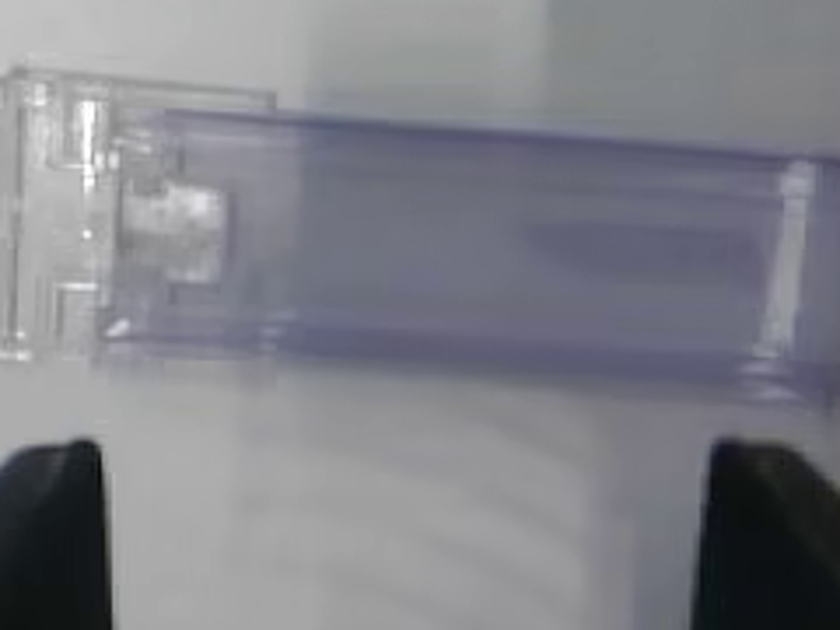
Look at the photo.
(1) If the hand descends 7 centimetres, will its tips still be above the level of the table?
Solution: Yes.
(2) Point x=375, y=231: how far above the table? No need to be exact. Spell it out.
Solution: Zero centimetres.
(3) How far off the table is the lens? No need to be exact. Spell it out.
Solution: Twenty-three centimetres.
